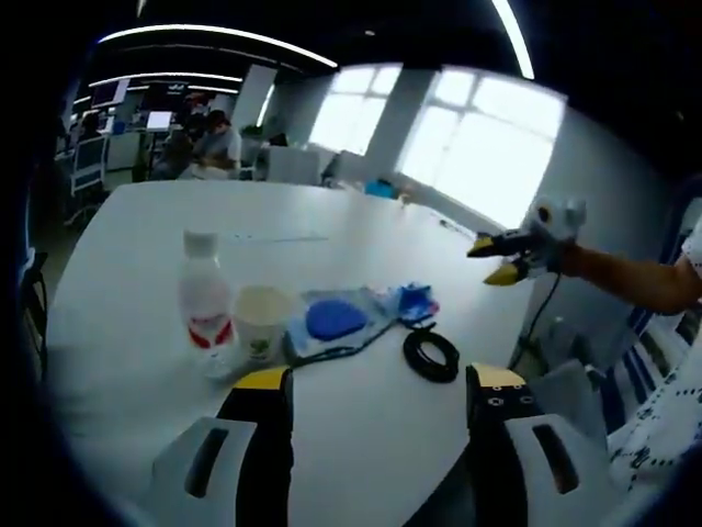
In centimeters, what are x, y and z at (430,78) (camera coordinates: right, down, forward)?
(75.6, -257.2, 225.3)

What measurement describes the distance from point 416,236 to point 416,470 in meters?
0.914

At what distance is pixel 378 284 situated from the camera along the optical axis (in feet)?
1.761

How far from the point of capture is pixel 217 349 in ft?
0.610

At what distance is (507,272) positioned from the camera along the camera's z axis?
0.280 meters

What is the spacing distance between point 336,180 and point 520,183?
1.868 m

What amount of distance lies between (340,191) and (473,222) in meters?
1.691

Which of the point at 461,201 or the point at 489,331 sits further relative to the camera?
the point at 461,201

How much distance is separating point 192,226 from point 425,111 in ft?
10.030

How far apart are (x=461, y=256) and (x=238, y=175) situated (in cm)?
196.7

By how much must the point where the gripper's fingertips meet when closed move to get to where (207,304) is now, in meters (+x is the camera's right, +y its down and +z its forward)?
(-0.137, -0.022, 0.034)

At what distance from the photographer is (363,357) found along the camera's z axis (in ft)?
1.093

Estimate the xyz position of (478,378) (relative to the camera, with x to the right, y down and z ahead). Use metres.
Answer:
(0.049, 0.050, 0.093)

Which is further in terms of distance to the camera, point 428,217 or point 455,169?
point 455,169

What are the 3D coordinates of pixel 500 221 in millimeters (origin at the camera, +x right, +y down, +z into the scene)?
(1351, -533, 2185)

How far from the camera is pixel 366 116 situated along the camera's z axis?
3067 mm

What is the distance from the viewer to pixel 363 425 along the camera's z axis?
0.768 ft

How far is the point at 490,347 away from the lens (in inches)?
18.42

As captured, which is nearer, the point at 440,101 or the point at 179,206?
the point at 179,206

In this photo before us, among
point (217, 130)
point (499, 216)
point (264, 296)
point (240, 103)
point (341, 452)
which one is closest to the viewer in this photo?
point (341, 452)

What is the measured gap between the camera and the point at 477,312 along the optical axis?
0.597 metres

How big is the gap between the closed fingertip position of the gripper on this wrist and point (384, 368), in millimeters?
225

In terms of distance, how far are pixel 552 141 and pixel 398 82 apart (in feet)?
7.314

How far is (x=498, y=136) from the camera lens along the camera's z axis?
2007mm

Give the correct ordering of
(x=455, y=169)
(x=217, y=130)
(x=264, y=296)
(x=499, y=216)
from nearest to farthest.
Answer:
(x=264, y=296) < (x=217, y=130) < (x=499, y=216) < (x=455, y=169)

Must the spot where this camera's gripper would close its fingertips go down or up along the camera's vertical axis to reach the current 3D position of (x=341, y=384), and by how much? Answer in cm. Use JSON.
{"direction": "down", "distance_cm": 9.7}

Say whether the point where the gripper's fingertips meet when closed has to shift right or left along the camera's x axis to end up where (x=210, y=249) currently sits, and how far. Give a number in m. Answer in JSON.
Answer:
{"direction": "left", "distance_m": 0.125}
